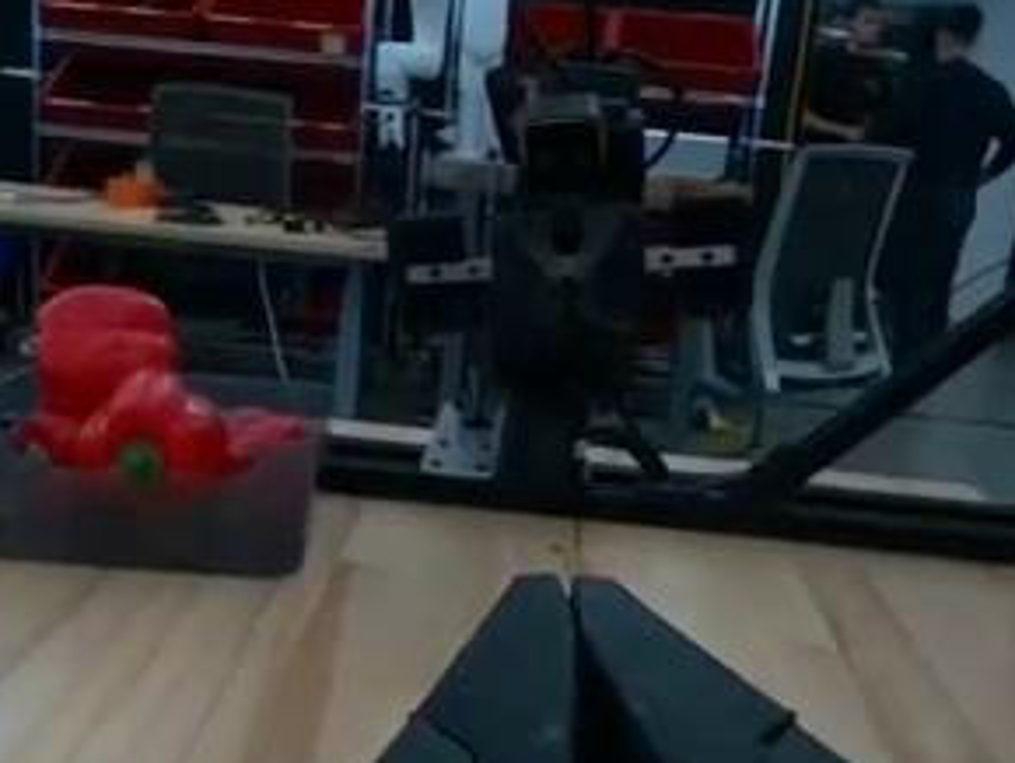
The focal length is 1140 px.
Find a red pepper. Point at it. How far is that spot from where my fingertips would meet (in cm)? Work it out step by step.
Where the fingertips would meet: at (586, 640), depth: about 11.0 cm
Red pepper: at (159, 442), depth: about 60.3 cm
Ahead = object depth - fingertip depth = 60.3 - 11.0 = 49.3 cm
Right of the fingertips: about -18.2 cm
Down from the fingertips: about -1.9 cm
Total distance = sqrt(ahead^2 + right^2 + down^2) = sqrt(49.3^2 + (-18.2)^2 + (-1.9)^2) = 52.6 cm
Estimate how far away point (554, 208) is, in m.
0.59
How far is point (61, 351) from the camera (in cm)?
63.5
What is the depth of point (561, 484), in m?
0.76
